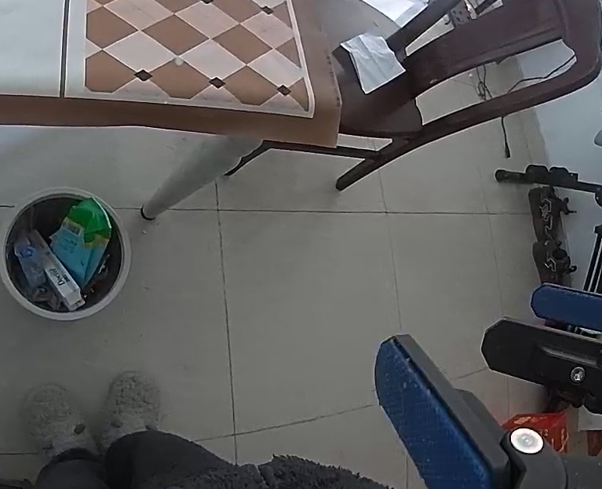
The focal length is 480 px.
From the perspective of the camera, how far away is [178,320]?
3.773 feet

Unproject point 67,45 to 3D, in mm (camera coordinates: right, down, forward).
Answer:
(-227, -200, 410)

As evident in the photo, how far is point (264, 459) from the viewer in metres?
1.196

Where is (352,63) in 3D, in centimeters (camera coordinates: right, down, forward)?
(13.3, -41.2, 106.2)

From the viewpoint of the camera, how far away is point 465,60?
3.471ft

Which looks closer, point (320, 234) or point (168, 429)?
point (168, 429)

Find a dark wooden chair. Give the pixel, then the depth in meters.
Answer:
[468, 41], 1.047 meters

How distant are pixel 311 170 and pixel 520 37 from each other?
74.8 cm

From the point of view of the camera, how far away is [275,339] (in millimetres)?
1282

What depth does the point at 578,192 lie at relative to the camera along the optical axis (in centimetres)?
204.8

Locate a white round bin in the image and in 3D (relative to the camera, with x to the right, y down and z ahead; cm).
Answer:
(23,293), at (-50.0, 9.9, 77.0)

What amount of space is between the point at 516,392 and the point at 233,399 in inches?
50.55

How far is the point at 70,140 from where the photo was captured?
108.7cm

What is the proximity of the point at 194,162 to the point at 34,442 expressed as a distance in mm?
732

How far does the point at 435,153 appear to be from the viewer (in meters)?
1.807

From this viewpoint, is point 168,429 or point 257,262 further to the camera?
point 257,262

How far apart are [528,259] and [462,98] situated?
30.41 inches

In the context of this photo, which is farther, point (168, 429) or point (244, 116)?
point (168, 429)

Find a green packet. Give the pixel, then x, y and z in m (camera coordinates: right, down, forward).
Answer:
(83, 224), at (-0.390, -0.033, 0.803)

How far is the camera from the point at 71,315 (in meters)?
0.778
